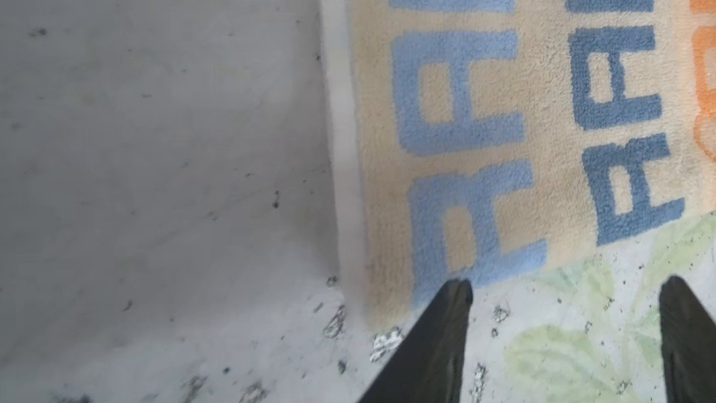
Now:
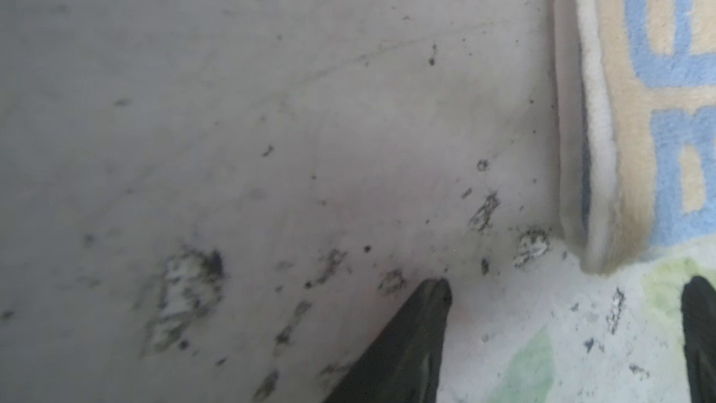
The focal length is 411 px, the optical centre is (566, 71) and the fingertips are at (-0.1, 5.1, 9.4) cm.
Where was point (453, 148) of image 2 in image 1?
[302, 272]
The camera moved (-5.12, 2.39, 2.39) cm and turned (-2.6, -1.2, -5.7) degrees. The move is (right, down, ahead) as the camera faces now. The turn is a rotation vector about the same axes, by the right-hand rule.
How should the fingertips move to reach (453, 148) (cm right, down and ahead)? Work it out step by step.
Match in image 1: (302, 272)
Lens distortion: small
Corrected for the turn = (302, 272) rotated by (2.6, 1.2, 5.7) degrees = (302, 221)
Disparity in x = 302 - 453 = -151 px
Pixels from centre = 302 - 566 = -264 px
Depth = (focal length * move right - pixels from centre * move ahead) / disparity = (411 * (-5.12) - (-264) * 2.39) / (-151) = (-2104.32 - (-630.96)) / (-151) = -1473.36 / (-151) = 9.8 cm
Right of the camera = (x - centre x) * depth / focal length = (453 - 566) * 9.8 / 411 = -2.7 cm
Down from the camera = (y - centre y) * depth / focal length = (148 - 71) * 9.8 / 411 = 1.8 cm
Offset = (right, down, depth) - fingertips = (-2.7, 1.8, 9.8) - (-0.1, 5.1, 9.4) = (-2.6, -3.3, 0.4) cm
Would the fingertips close on that exact spot? no
